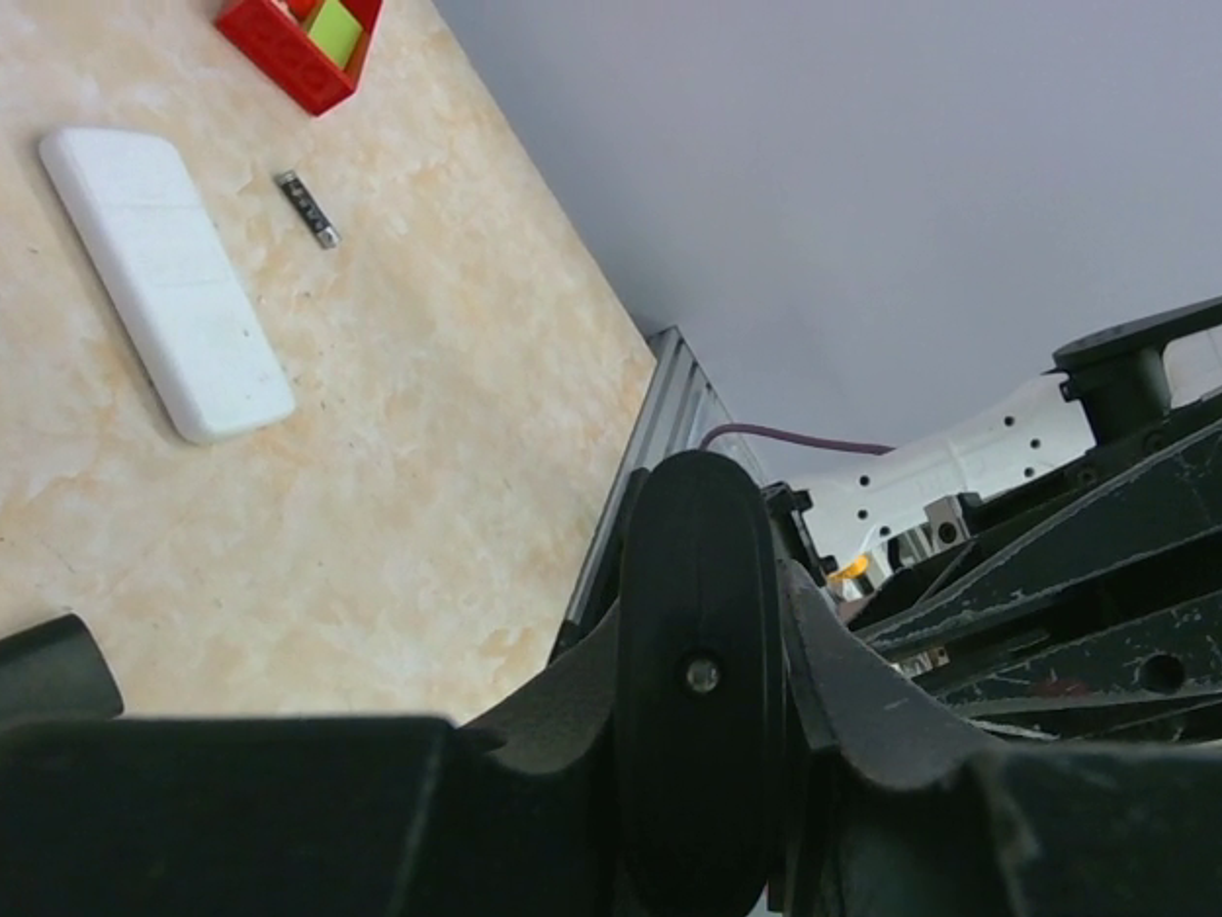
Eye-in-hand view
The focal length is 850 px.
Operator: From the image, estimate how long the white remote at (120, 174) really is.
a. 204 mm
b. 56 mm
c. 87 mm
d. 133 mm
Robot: d.
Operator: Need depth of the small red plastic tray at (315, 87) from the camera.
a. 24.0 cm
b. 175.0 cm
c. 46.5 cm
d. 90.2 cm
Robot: c.
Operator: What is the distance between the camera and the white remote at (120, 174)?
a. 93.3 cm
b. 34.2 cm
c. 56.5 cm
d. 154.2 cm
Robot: b.
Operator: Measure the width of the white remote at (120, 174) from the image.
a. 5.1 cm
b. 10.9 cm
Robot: a.
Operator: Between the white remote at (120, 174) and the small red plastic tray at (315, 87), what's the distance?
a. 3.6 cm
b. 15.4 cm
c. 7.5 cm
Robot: b.
